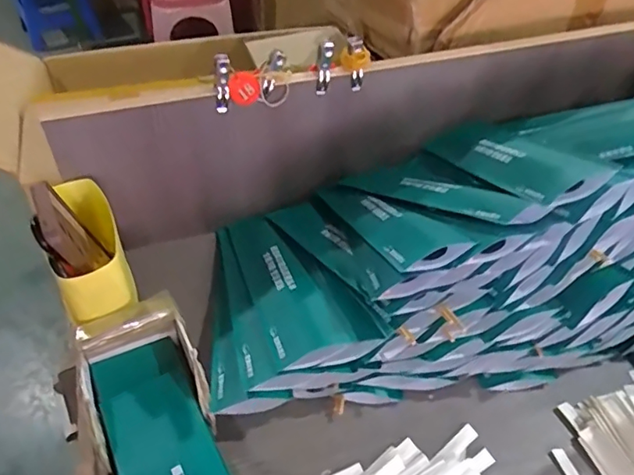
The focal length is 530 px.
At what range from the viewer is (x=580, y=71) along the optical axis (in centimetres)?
68.3

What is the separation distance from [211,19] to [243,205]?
1448 mm

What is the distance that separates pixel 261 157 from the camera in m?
0.644

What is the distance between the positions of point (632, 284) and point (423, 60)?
326 millimetres

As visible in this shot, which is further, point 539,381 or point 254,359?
point 539,381

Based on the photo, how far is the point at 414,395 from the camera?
1.736 feet

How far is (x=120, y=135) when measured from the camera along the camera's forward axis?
56.4 cm

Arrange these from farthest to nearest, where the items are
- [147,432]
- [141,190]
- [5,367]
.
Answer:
[5,367]
[141,190]
[147,432]

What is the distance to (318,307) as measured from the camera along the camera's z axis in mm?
526

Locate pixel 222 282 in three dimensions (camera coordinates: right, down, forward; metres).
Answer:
(-0.109, 0.053, 0.613)

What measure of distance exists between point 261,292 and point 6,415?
0.972 m

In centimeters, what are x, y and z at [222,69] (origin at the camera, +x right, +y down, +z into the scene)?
(-9.9, -17.6, 55.1)

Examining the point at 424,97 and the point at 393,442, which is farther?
the point at 424,97

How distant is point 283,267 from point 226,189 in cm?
14.3

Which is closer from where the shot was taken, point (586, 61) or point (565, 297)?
point (565, 297)

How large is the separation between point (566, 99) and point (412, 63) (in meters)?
0.231

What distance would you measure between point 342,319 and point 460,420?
0.146 m

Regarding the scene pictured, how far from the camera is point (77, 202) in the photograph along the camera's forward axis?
1.963 feet

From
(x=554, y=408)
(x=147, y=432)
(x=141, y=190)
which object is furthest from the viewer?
(x=141, y=190)

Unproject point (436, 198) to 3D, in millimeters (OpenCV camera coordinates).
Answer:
(126, -41, 566)

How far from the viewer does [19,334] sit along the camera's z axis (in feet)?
4.352

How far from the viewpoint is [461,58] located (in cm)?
63.4

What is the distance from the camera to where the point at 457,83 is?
65.5cm
